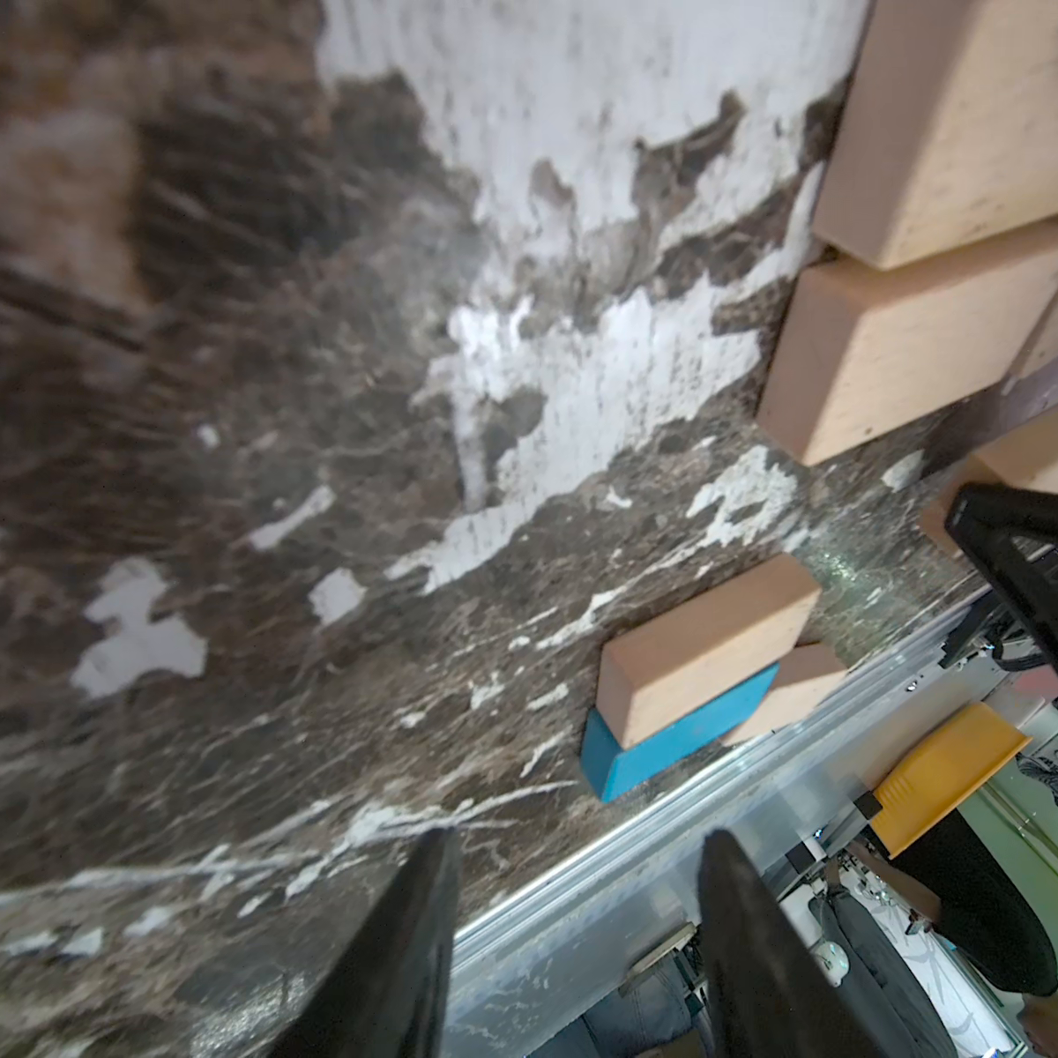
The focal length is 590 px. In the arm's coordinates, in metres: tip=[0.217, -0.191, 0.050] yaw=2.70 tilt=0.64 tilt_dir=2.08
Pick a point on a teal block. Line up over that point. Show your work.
Teal block: at (613, 765)
Where the gripper would land: (477, 664)
Offset right in the picture ≈ 0.026 m
Offset up in the picture ≈ -0.052 m
Picture right, in the arm's axes = (cos(yaw), sin(yaw)) = (cos(2.70), sin(2.70)) = (-0.904, 0.427)
Picture up, in the arm's axes = (-sin(yaw), cos(yaw)) = (-0.427, -0.904)
Move = offset right × picture right + offset up × picture up = 0.026 × (-0.904, 0.427) + (-0.052) × (-0.427, -0.904) = (-0.001, 0.058) m
New position = tip + move = (0.217, -0.191) + (-0.001, 0.058) = (0.216, -0.133) m
Distance to move = √((-0.001)² + 0.058²) = 0.058 m
Lined up before the move (within 0.02 m)? 0.058 ≥ 0.02, so no
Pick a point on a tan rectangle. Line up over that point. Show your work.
Tan rectangle: at (672, 663)
Where the gripper would land: (477, 664)
Offset right in the picture ≈ 0.041 m
Offset up in the picture ≈ -0.017 m
Picture right, in the arm's axes = (cos(yaw), sin(yaw)) = (cos(2.70), sin(2.70)) = (-0.904, 0.427)
Picture up, in the arm's axes = (-sin(yaw), cos(yaw)) = (-0.427, -0.904)
Move = offset right × picture right + offset up × picture up = 0.041 × (-0.904, 0.427) + (-0.017) × (-0.427, -0.904) = (-0.030, 0.033) m
New position = tip + move = (0.217, -0.191) + (-0.030, 0.033) = (0.187, -0.158) m
Distance to move = √((-0.030)² + 0.033²) = 0.045 m
Lined up before the move (within 0.02 m)? 0.045 ≥ 0.02, so no
